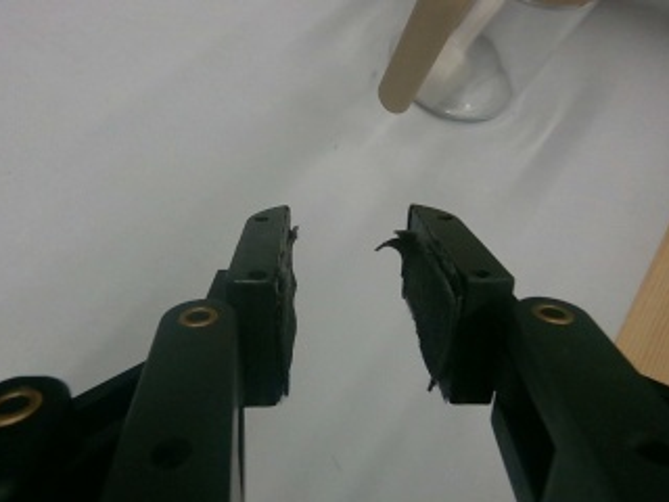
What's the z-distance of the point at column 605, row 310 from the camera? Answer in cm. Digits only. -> 22.3
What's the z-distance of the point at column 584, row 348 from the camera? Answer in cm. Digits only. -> 6.8
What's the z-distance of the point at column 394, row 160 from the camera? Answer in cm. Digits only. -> 23.0
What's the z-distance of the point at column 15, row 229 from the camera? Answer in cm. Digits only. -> 17.8
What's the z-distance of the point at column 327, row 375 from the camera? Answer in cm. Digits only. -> 18.3
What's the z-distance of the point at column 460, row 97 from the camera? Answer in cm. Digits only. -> 25.1
